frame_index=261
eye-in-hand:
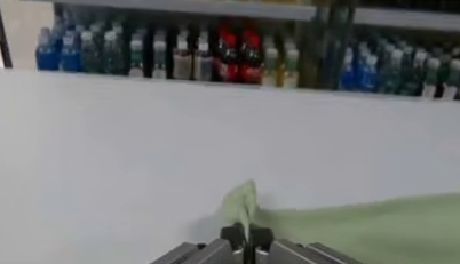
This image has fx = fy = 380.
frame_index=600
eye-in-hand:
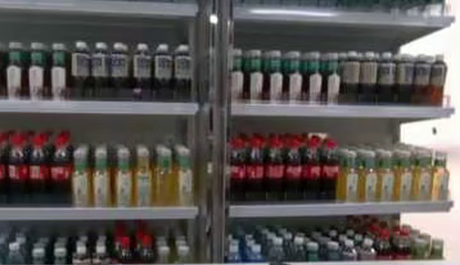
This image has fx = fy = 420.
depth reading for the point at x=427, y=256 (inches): 66.1
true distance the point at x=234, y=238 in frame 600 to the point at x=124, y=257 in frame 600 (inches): 18.5
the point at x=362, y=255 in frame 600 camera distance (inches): 63.5
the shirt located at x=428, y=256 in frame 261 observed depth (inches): 9.1
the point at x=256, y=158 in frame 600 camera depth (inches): 61.5
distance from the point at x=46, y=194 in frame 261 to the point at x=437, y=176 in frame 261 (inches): 11.6
